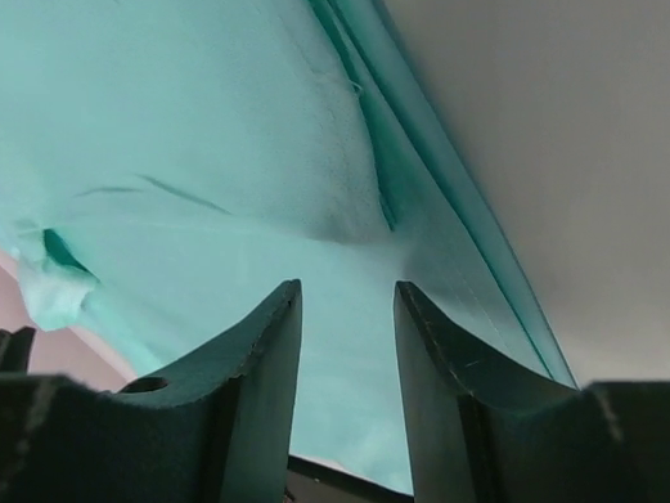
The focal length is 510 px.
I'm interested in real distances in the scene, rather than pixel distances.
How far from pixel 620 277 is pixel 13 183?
34.3 cm

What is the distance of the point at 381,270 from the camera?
0.173m

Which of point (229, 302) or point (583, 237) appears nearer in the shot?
point (583, 237)

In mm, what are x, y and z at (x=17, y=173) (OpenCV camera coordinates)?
(-198, -49, 303)

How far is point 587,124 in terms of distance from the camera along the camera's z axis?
0.346 ft

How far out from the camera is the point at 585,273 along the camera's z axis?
0.437ft

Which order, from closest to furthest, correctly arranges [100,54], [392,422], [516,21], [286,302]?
[516,21] < [286,302] < [100,54] < [392,422]

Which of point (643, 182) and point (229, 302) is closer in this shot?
point (643, 182)

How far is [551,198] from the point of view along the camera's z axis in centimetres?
12.4

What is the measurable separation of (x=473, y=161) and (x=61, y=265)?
0.367m

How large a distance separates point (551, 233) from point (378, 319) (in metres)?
0.082

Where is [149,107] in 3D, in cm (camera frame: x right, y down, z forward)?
(-7.0, -5.5, 18.4)

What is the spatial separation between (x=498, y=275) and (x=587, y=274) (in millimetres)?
25

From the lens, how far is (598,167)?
0.111 m

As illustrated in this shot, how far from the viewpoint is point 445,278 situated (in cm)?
15.8

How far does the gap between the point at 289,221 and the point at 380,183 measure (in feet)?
0.142

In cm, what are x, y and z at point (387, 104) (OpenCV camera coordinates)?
(1.3, -3.8, 12.4)

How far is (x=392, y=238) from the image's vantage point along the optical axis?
15.9 centimetres

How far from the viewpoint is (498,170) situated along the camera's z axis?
0.416 feet

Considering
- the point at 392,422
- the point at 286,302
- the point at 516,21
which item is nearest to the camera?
the point at 516,21

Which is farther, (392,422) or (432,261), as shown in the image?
(392,422)

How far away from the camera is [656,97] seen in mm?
94
